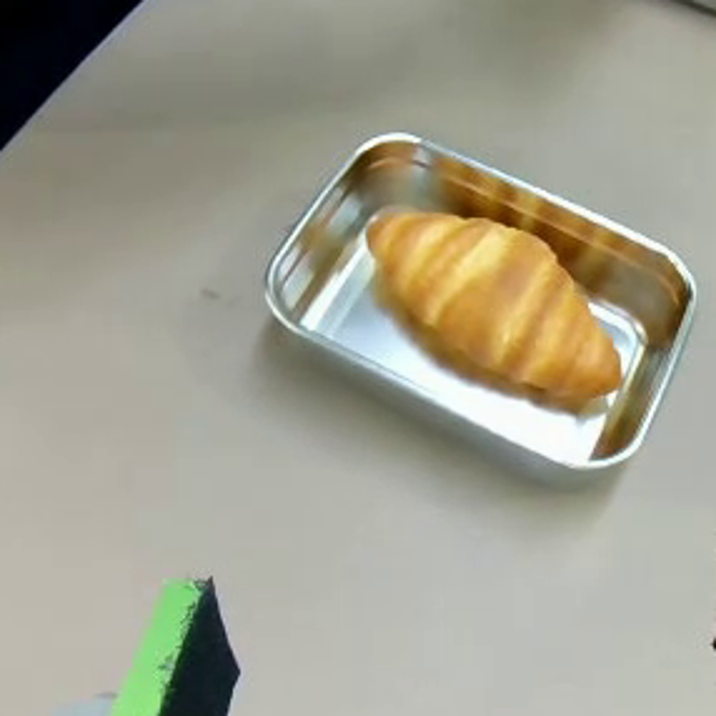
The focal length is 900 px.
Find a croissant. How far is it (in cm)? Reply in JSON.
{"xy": [484, 289], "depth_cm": 43.5}
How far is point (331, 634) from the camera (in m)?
0.390
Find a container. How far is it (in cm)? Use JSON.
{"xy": [639, 289], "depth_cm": 47.1}
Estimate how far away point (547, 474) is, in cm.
43.5
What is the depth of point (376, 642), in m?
0.391
